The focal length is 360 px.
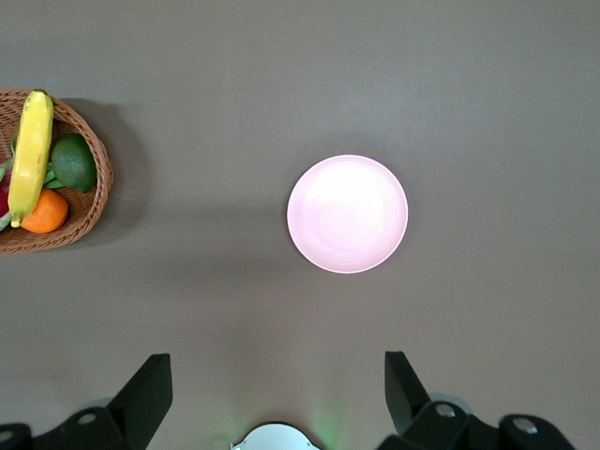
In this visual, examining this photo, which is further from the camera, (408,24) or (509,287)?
(509,287)

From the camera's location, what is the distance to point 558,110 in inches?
22.60

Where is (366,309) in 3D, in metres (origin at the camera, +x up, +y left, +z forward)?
(-0.151, -0.115, 0.656)

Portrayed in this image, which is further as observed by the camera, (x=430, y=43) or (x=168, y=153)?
(x=168, y=153)

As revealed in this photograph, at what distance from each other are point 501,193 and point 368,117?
257mm

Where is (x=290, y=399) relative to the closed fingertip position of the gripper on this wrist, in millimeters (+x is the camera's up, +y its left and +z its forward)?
(-278, 13, 539)

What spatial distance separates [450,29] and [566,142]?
26.4 centimetres

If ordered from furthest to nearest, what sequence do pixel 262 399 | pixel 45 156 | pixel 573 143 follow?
pixel 262 399 > pixel 573 143 > pixel 45 156

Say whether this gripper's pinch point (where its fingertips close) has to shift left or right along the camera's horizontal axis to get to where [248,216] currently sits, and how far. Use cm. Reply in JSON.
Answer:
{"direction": "left", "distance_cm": 8.1}

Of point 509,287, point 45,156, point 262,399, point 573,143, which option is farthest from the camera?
point 262,399

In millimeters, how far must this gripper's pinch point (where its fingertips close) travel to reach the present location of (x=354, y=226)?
469

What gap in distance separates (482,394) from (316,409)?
31.8 centimetres

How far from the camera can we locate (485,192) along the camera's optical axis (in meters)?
0.60

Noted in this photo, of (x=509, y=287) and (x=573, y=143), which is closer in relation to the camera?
(x=573, y=143)

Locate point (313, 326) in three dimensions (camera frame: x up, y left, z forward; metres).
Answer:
(-0.184, -0.021, 0.667)

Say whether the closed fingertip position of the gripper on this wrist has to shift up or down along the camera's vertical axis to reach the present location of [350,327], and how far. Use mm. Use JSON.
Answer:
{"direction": "down", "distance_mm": 126}

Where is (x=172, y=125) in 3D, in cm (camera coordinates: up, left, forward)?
(16.8, 21.5, 60.0)

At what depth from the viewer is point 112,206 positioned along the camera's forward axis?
0.63 metres

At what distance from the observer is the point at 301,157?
604mm

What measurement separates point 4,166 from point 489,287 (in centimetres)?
81.8

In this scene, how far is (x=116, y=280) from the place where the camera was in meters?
0.66

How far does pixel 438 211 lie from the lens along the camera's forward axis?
614 millimetres

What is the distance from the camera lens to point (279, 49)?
1.869 ft

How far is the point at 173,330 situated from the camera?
2.229 ft

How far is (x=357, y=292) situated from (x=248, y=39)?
0.46 metres

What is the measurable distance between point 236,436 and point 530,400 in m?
0.57

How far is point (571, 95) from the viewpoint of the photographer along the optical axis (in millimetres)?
569
